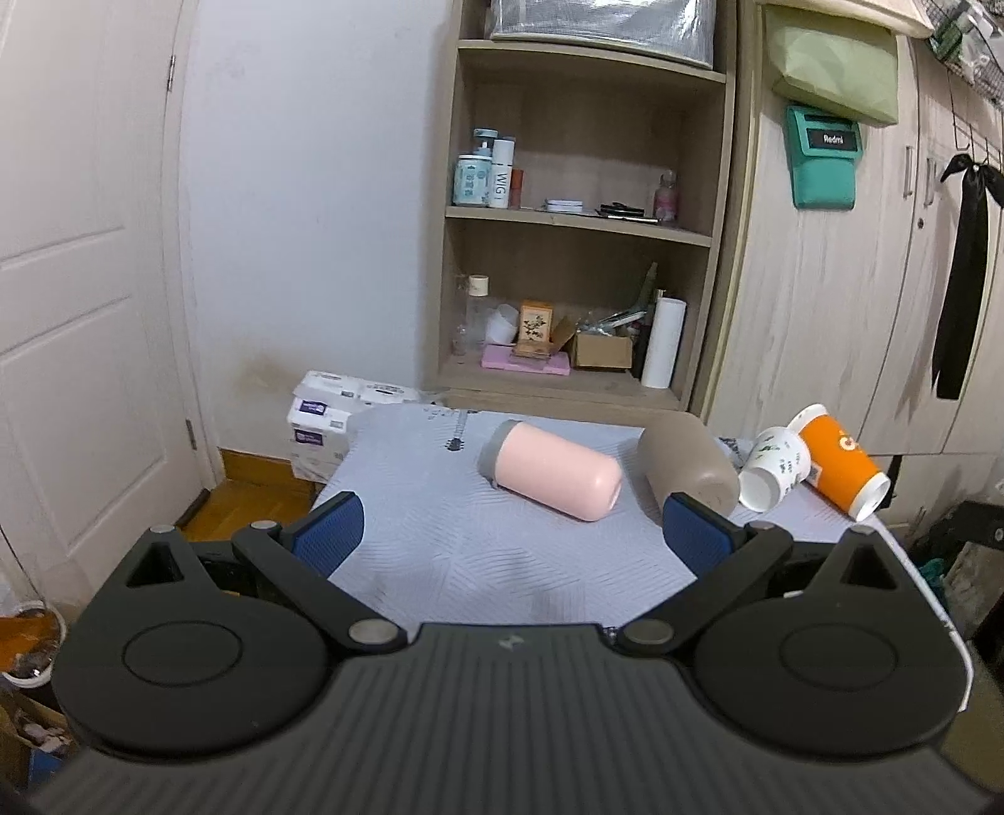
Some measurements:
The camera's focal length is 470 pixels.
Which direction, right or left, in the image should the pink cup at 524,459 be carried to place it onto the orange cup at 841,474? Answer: Right
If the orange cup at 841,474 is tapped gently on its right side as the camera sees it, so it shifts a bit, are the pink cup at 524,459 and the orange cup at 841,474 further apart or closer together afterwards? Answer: Closer together
